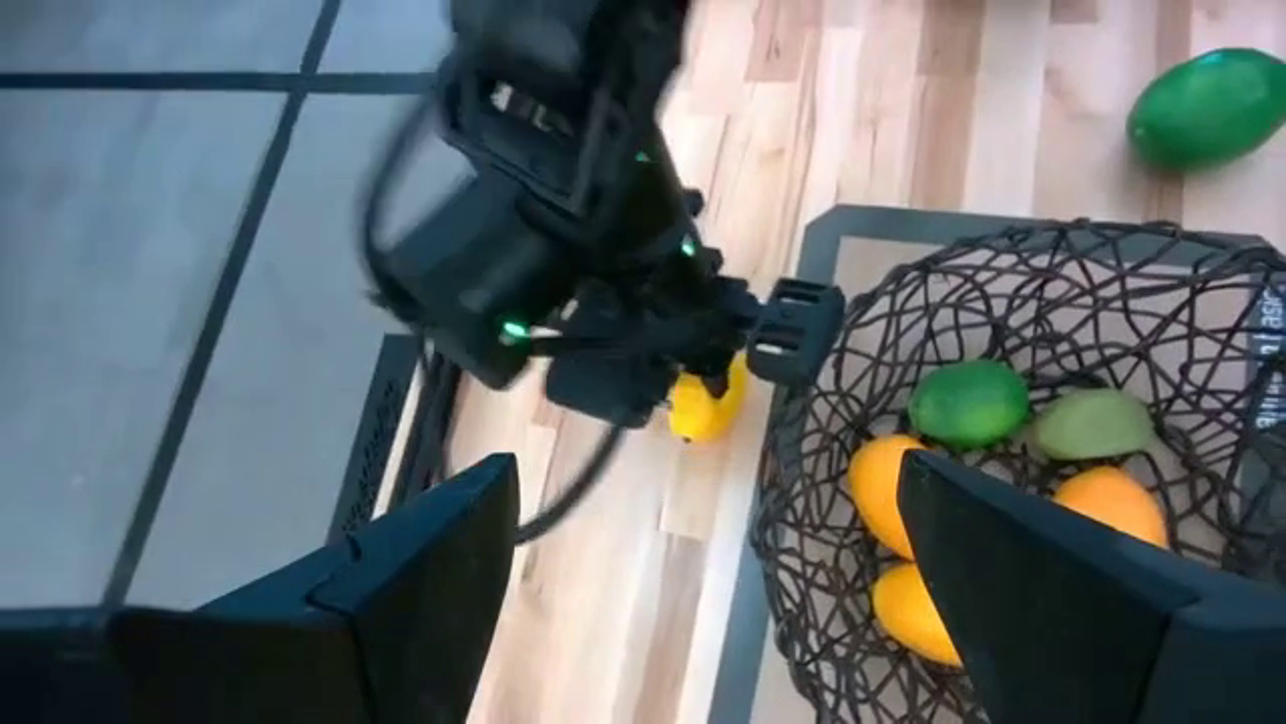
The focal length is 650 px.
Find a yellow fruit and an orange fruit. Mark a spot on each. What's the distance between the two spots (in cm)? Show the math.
Yellow fruit: at (877, 461), depth ≈ 37.1 cm
Orange fruit: at (1100, 493), depth ≈ 33.9 cm
Gap in the image plane ≈ 10.8 cm
Depth gap = 37.1 - 33.9 = 3.2 cm
Straight-line distance = sqrt(gap in the image plane^2 + depth gap^2) = sqrt(10.8^2 + 3.2^2) = 11.3 cm
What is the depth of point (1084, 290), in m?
0.412
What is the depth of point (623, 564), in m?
0.456
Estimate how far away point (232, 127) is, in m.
2.034
